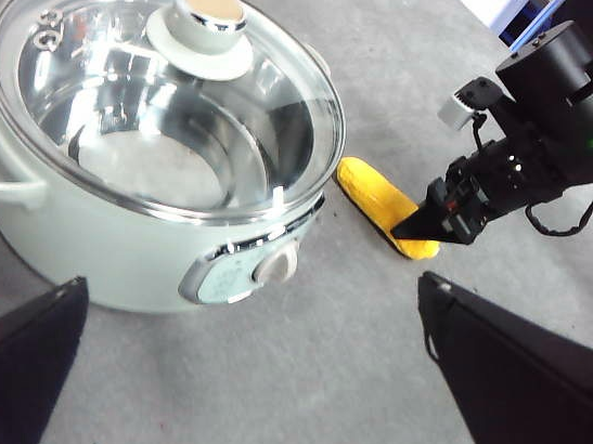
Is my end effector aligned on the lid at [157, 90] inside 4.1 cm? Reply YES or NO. NO
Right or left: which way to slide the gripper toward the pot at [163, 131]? left
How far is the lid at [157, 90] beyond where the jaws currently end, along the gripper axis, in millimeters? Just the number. 324
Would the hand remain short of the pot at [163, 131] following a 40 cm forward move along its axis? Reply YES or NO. NO
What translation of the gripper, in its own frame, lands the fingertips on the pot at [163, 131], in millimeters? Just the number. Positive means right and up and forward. (-85, -36, 334)
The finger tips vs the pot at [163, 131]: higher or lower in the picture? lower
